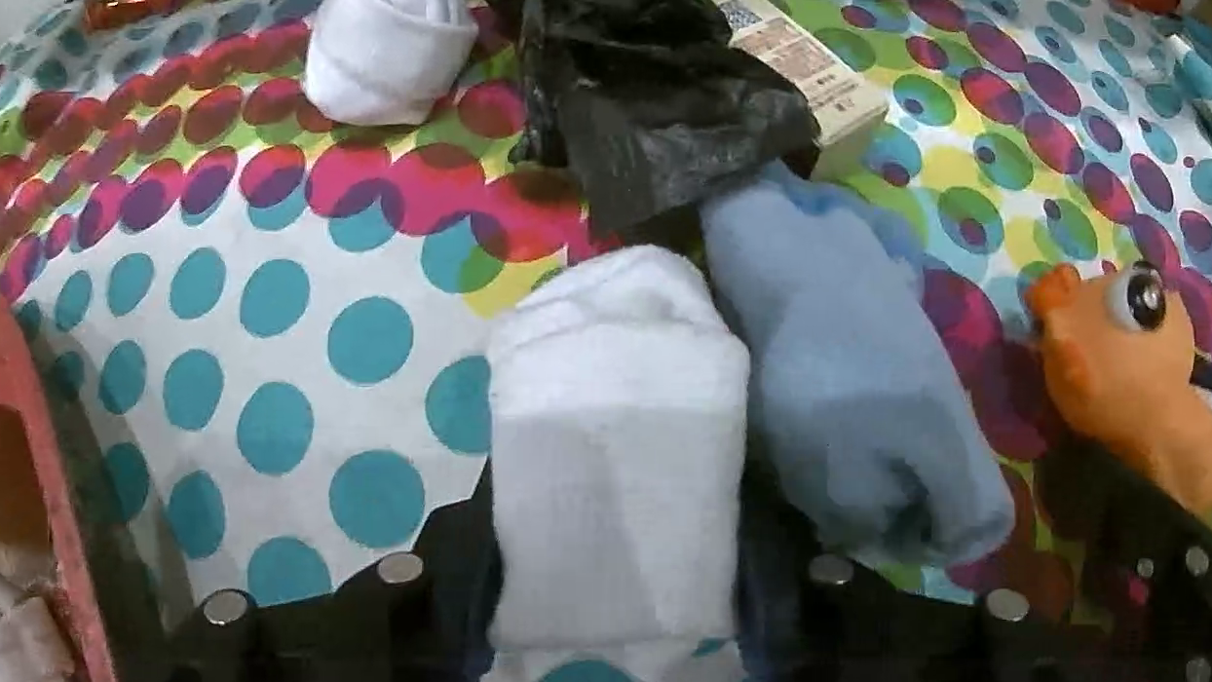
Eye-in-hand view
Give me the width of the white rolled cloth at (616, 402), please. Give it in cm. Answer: I'd say 4.0 centimetres.
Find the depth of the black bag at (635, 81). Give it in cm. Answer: That's 12.9 centimetres.
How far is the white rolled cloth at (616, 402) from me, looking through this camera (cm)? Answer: Depth: 8.9 centimetres.
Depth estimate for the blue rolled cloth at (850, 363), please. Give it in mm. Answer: That's 94 millimetres.
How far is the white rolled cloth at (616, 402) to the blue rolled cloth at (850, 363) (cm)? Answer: Estimated: 4.0 centimetres.
